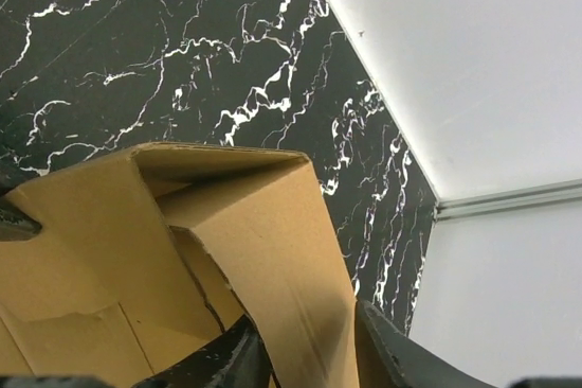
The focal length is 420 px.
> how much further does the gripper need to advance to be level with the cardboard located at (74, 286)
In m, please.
0.020 meters
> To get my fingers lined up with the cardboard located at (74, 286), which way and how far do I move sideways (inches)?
3.9 inches left
